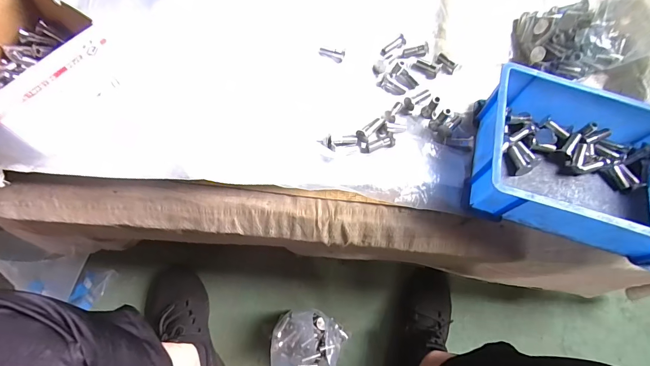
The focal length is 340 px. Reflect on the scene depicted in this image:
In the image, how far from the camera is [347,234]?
15.98 inches

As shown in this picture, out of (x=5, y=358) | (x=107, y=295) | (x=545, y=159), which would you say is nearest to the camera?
(x=5, y=358)

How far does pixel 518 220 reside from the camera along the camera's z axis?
0.383 meters

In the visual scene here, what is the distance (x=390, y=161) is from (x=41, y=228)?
53.9 cm

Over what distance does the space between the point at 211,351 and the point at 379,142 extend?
0.430m

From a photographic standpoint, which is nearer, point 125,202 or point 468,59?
point 125,202

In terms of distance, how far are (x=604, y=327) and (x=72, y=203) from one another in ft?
2.990

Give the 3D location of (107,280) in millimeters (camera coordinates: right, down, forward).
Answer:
(-408, 183, 640)

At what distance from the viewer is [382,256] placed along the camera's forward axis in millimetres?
594

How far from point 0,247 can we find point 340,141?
532mm

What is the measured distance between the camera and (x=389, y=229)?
15.94 inches

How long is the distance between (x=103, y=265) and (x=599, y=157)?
80.8cm

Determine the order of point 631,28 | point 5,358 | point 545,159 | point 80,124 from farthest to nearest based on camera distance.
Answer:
1. point 631,28
2. point 545,159
3. point 80,124
4. point 5,358

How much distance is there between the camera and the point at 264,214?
394mm

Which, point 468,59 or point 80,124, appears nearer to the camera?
point 80,124

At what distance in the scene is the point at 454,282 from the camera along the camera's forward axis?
66.4 centimetres

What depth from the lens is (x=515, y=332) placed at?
64.9 cm

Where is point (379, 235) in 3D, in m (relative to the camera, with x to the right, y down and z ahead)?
(0.066, 0.064, 0.410)

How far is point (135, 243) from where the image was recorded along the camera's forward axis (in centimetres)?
64.7

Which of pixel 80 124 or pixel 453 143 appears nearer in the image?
pixel 80 124

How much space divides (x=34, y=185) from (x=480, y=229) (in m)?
0.514

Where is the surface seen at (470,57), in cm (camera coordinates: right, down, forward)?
(20.3, -17.6, 47.7)

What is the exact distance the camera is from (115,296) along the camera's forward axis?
629 millimetres
